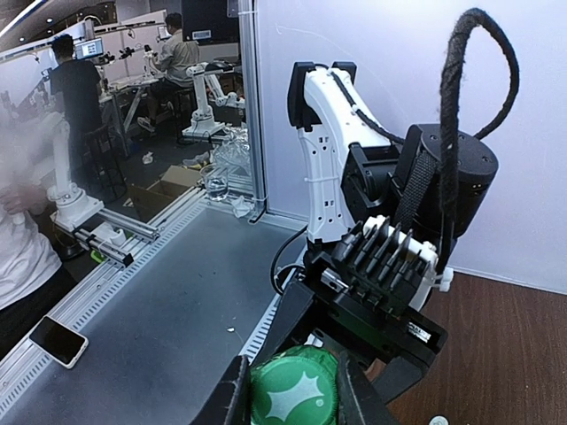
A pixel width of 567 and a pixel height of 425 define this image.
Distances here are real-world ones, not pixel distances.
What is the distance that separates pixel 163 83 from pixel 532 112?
3.694 meters

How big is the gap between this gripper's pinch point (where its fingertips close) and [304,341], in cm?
8.9

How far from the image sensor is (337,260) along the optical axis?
110mm

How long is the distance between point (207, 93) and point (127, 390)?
1181 mm

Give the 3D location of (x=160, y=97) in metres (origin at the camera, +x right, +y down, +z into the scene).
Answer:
(-1.602, -1.425, 3.388)

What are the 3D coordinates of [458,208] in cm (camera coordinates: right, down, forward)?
(10.6, -0.1, 16.6)

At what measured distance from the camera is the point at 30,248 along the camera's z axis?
0.671 m

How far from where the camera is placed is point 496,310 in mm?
521

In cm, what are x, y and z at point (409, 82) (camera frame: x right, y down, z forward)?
(23.5, -24.7, 51.3)

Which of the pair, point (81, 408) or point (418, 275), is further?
point (81, 408)

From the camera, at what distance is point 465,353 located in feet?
1.481

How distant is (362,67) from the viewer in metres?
0.537

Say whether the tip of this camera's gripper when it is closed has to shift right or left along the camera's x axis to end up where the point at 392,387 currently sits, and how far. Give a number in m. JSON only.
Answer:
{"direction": "right", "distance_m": 0.054}

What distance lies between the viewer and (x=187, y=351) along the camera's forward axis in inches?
19.20

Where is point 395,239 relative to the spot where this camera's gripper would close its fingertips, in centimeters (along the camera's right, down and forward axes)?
(4.0, -4.3, 1.9)

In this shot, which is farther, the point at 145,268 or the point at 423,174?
the point at 145,268

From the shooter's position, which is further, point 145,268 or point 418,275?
point 145,268

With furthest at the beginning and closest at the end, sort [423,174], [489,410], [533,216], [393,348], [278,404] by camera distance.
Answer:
1. [533,216]
2. [489,410]
3. [423,174]
4. [393,348]
5. [278,404]

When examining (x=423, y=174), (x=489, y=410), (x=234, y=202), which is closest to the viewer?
(x=423, y=174)

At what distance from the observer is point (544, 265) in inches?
22.16

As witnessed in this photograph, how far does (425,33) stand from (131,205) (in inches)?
91.19

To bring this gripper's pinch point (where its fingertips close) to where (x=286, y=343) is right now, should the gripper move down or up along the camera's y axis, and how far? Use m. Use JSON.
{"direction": "down", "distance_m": 0.021}

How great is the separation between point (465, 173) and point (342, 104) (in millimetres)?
211

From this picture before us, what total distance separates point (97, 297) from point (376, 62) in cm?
78.9

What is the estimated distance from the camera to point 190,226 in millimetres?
801

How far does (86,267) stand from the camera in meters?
1.765

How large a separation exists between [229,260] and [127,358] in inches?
12.67
